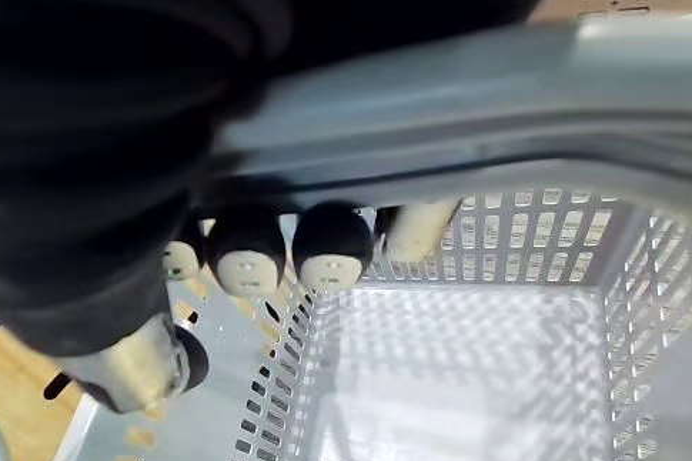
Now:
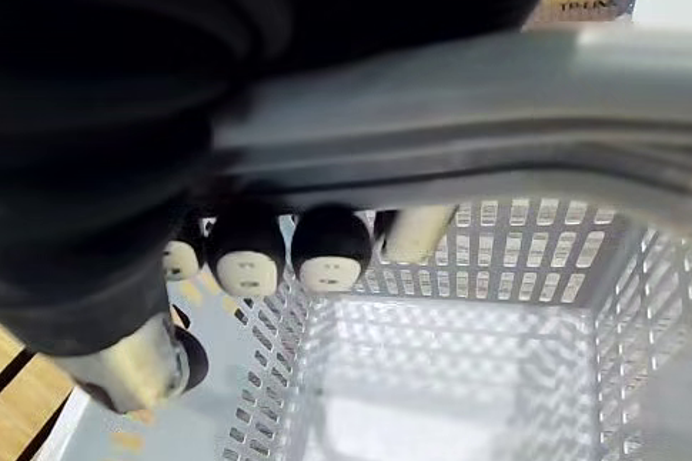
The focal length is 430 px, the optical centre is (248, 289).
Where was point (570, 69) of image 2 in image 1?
on the gripper
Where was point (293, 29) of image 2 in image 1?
on the gripper
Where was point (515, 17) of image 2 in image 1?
on the gripper
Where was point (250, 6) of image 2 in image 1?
on the gripper
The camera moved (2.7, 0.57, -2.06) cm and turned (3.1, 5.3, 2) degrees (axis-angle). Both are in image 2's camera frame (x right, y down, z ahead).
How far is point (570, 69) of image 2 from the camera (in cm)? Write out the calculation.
Same point in image 1: it moves with the camera, so can't triangulate
Depth: about 5.3 cm
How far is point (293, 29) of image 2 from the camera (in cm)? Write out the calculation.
Same point in image 1: it moves with the camera, so can't triangulate
Depth: about 6.0 cm
